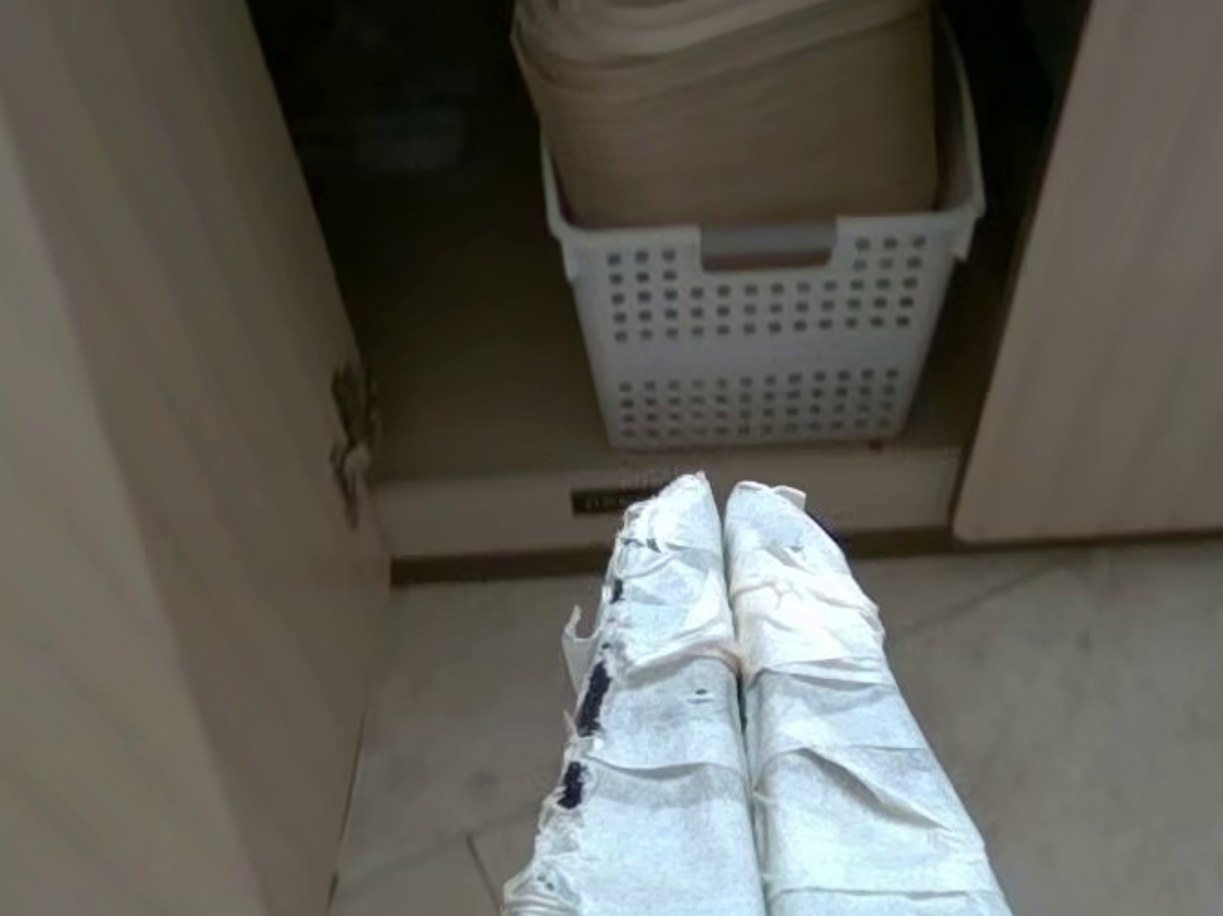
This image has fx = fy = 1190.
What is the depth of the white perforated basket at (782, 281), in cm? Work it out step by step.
Physical span ≈ 24.5 cm
Endpoints: (583, 337), (974, 229)
Span in pixels = √((974 - 583)² + (337 - 229)²) = 406 px
Distance from the camera = focal length × physical span / span in pixels = 1190 × 24.5 / 406 = 71.8 cm
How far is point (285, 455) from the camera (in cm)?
63.8
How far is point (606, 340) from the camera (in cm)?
75.8
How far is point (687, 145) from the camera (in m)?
0.661
